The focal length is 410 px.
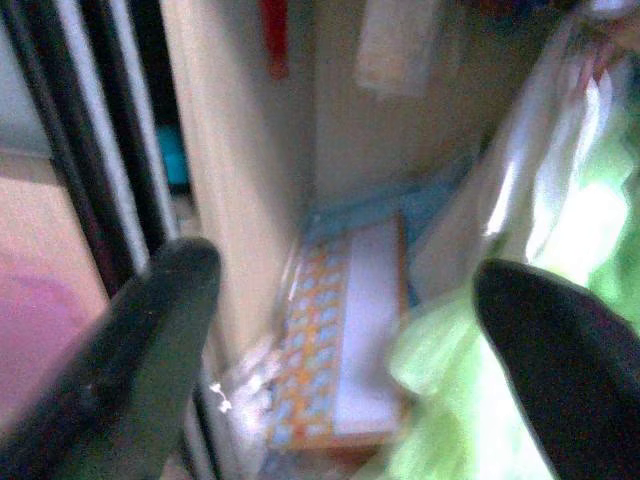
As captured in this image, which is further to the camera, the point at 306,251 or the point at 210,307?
the point at 306,251

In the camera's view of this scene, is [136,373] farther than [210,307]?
No

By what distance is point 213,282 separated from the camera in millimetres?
95

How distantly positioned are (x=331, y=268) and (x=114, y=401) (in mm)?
635

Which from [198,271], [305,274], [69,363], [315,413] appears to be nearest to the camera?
[69,363]

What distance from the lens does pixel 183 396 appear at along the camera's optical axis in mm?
82

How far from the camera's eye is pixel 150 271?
0.265 ft

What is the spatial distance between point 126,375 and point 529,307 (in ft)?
0.237

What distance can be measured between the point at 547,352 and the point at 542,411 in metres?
0.012

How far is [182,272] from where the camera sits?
82 millimetres

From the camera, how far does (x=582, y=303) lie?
0.071m

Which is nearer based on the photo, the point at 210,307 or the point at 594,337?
the point at 594,337

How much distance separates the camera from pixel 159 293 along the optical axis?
0.238 ft

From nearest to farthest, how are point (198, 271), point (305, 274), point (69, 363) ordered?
1. point (69, 363)
2. point (198, 271)
3. point (305, 274)

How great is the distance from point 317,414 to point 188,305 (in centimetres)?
50.7

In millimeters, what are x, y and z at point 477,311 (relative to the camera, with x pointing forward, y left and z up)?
(103, -39, -18)

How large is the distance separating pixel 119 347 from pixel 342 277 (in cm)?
61.2

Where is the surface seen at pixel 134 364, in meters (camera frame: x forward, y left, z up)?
(0.061, 0.028, -0.019)

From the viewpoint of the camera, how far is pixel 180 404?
80 mm

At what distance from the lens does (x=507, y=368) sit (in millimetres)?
90

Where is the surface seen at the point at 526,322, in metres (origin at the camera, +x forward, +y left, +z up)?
(0.081, -0.040, -0.016)

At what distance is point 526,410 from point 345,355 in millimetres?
502

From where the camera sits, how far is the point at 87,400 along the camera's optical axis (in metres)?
0.056
